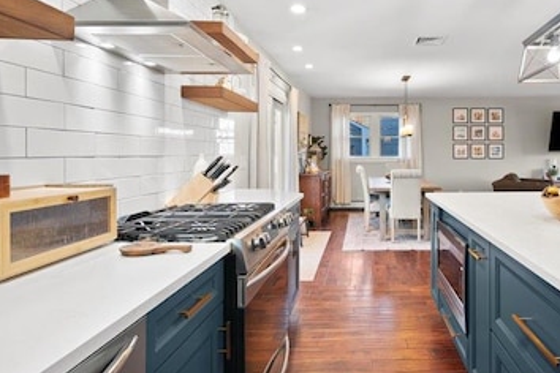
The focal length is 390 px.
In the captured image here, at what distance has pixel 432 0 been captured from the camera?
273 centimetres

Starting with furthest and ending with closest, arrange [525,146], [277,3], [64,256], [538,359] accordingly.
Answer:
[525,146], [277,3], [64,256], [538,359]

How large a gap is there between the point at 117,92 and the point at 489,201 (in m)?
1.96

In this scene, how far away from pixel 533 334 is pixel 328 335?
1638mm

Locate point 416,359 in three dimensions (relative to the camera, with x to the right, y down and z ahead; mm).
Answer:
(776, 954, 2116)

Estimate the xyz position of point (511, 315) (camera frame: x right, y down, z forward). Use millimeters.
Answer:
(761, 424, 1170)

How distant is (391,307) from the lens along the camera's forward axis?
2.85m

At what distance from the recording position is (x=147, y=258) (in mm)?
1227

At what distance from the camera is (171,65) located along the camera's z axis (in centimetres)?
205

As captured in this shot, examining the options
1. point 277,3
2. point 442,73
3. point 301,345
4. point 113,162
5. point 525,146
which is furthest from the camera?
point 525,146

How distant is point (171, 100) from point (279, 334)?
1.37 m

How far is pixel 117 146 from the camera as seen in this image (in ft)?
6.11

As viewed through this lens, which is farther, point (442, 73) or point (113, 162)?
point (442, 73)

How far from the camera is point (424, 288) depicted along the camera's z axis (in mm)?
3178

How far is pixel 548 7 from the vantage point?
2631 mm

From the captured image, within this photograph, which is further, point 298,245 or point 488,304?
point 298,245

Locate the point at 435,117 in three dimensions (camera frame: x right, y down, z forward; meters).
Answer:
(3.38, -1.48, 7.74)

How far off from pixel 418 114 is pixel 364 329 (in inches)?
245

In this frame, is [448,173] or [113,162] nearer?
[113,162]

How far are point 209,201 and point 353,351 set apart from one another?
3.87 feet

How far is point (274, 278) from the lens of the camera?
1665mm

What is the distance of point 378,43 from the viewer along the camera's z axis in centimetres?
395

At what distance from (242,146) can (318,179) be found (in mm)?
2898
